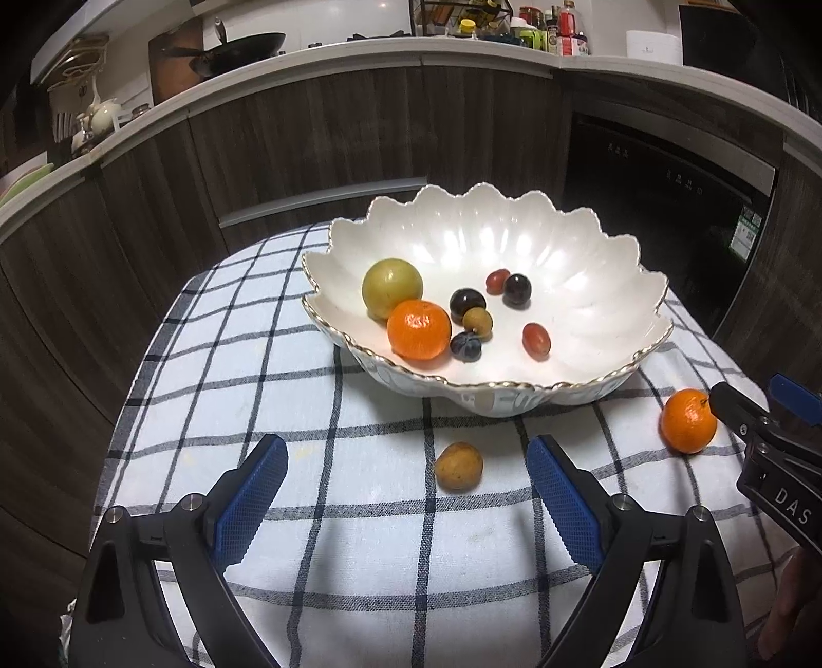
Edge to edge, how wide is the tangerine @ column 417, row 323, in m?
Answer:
0.042 metres.
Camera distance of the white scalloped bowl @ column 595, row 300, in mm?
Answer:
243 millimetres.
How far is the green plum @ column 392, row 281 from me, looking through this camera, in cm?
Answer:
22.2 centimetres.
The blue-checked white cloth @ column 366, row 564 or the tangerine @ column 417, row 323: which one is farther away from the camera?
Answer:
The tangerine.
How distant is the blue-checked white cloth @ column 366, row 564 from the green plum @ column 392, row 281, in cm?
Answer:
18.3 centimetres.
